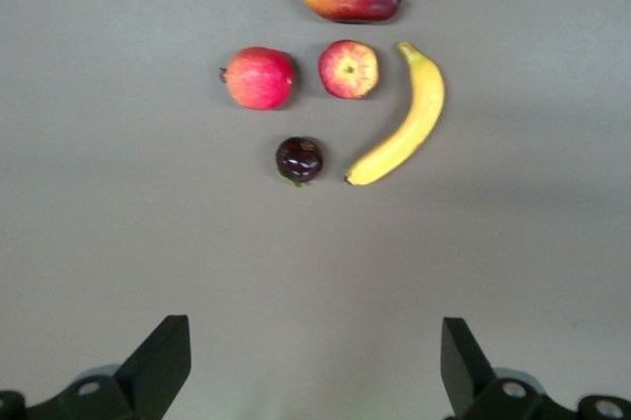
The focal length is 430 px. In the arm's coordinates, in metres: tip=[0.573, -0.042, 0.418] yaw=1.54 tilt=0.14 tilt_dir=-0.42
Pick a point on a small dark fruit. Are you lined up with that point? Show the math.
Small dark fruit: at (298, 155)
Where the gripper would land: (351, 156)
Offset right in the picture ~ -0.062 m
Offset up in the picture ~ 0.010 m
Picture right, in the arm's axes = (cos(yaw), sin(yaw)) = (cos(1.54), sin(1.54)) = (0.031, 1.000)
Picture up, in the arm's axes = (-sin(yaw), cos(yaw)) = (-1.000, 0.031)
Move = offset right * picture right + offset up * picture up = -0.062 * (0.031, 1.000) + 0.010 * (-1.000, 0.031) = (-0.012, -0.062) m
New position = tip + move = (0.573, -0.042) + (-0.012, -0.062) = (0.561, -0.104) m
Distance to move = sqrt((-0.012)**2 + (-0.062)**2) = 0.063 m
Lined up (within 0.02 m)? 0.063 >= 0.02, so no
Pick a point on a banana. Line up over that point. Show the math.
Banana: at (418, 124)
Where the gripper would land: (351, 156)
Offset right in the picture ~ 0.085 m
Offset up in the picture ~ 0.047 m
Picture right, in the arm's axes = (cos(yaw), sin(yaw)) = (cos(1.54), sin(1.54)) = (0.031, 1.000)
Picture up, in the arm's axes = (-sin(yaw), cos(yaw)) = (-1.000, 0.031)
Move = offset right * picture right + offset up * picture up = 0.085 * (0.031, 1.000) + 0.047 * (-1.000, 0.031) = (-0.044, 0.086) m
New position = tip + move = (0.573, -0.042) + (-0.044, 0.086) = (0.529, 0.044) m
Distance to move = sqrt((-0.044)**2 + 0.086**2) = 0.097 m
Lined up to begin with (within 0.02 m)? 0.097 >= 0.02, so no
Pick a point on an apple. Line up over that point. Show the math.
Apple: at (350, 62)
Where the gripper would land: (351, 156)
Offset right in the picture ~ 0.003 m
Offset up in the picture ~ 0.120 m
Picture right, in the arm's axes = (cos(yaw), sin(yaw)) = (cos(1.54), sin(1.54)) = (0.031, 1.000)
Picture up, in the arm's axes = (-sin(yaw), cos(yaw)) = (-1.000, 0.031)
Move = offset right * picture right + offset up * picture up = 0.003 * (0.031, 1.000) + 0.120 * (-1.000, 0.031) = (-0.120, 0.007) m
New position = tip + move = (0.573, -0.042) + (-0.120, 0.007) = (0.453, -0.035) m
Distance to move = sqrt((-0.120)**2 + 0.007**2) = 0.120 m
Lined up to begin with (within 0.02 m)? 0.120 >= 0.02, so no
